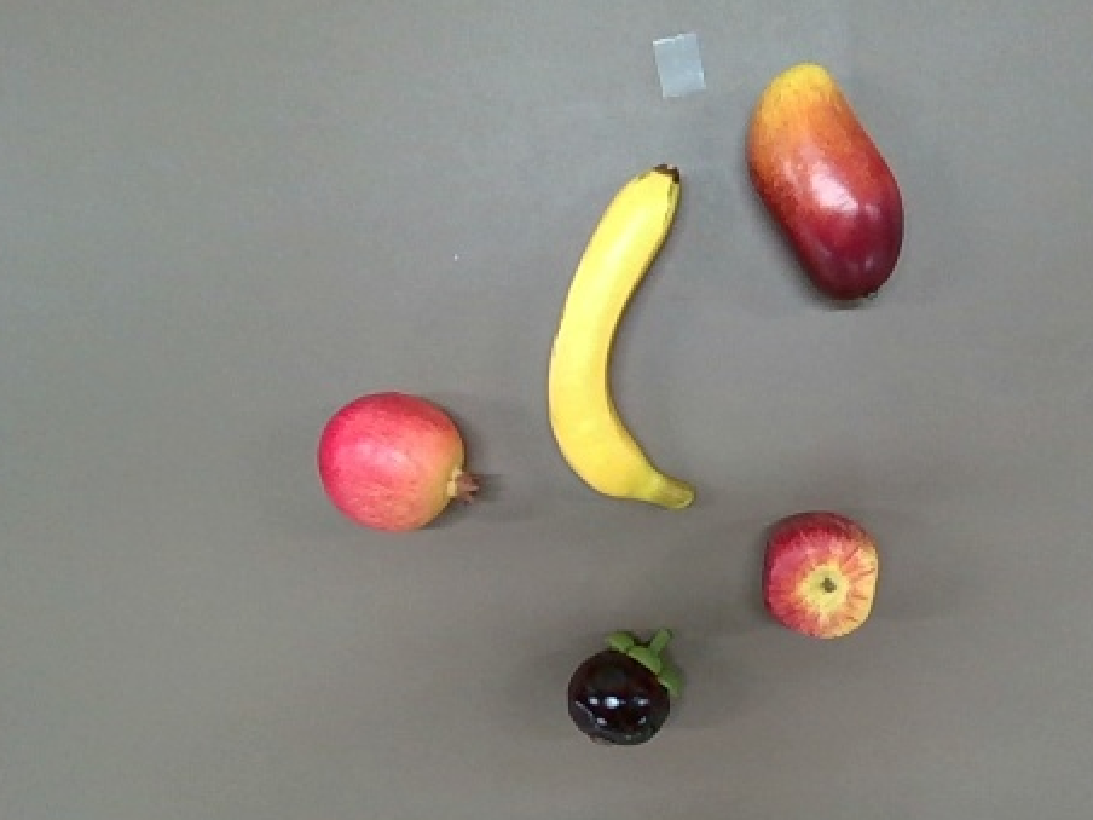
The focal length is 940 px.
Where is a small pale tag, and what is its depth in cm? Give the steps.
Pixel: (680, 64)
Edges: (674, 37), (685, 95)
Apparent size = sqrt((685 - 674)**2 + (95 - 37)**2) = 59 px
Actual size ~ 3.0 cm
Distance = focal length * actual size / apparent size = 940 * 3.0 / 59 = 47.8 cm
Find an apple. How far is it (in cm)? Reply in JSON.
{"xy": [820, 574], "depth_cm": 51.0}
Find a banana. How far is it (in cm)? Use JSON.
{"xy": [600, 349], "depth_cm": 51.2}
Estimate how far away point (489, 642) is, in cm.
59.0
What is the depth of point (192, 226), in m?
0.53
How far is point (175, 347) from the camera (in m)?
0.55
